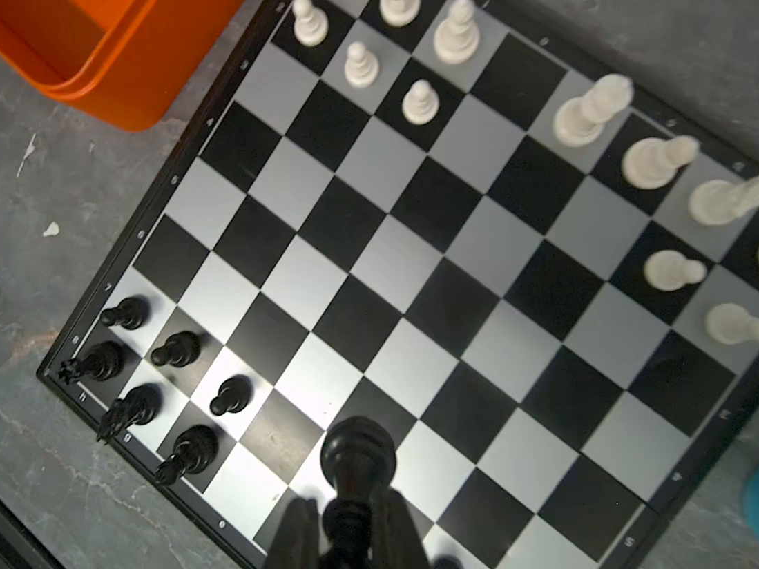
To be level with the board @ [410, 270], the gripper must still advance 12.7 cm.
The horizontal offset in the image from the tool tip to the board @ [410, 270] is 3.5 cm to the right.
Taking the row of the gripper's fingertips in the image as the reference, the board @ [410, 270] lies above it.
